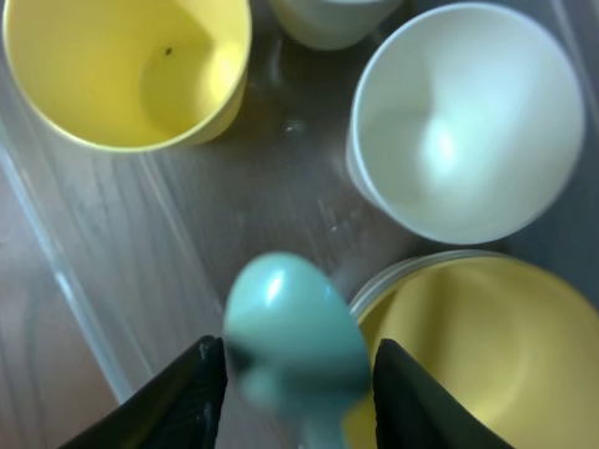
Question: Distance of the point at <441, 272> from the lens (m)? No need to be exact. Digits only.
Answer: 0.22

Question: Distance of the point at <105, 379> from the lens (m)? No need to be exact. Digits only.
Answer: 0.23

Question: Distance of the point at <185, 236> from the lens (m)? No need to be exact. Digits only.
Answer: 0.22

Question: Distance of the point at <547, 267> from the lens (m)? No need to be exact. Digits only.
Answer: 0.23

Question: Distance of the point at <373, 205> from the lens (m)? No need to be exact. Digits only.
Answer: 0.22

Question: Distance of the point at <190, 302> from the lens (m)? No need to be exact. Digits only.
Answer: 0.22

